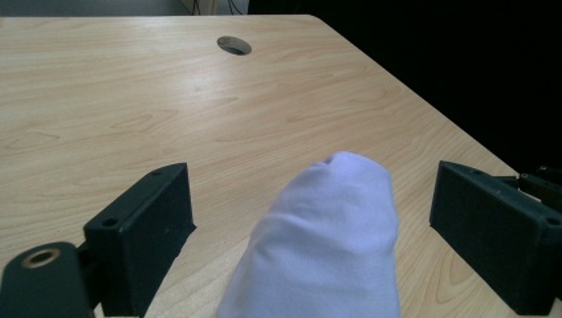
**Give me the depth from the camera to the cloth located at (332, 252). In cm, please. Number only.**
12.2

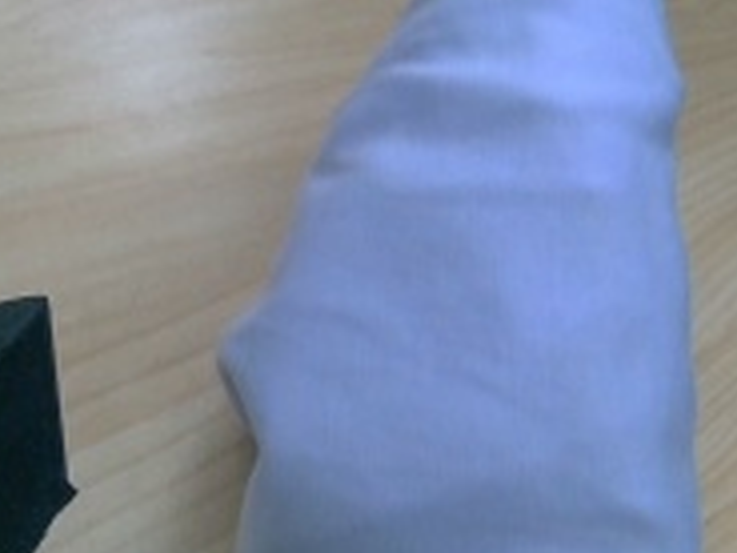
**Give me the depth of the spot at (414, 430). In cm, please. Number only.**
13.7

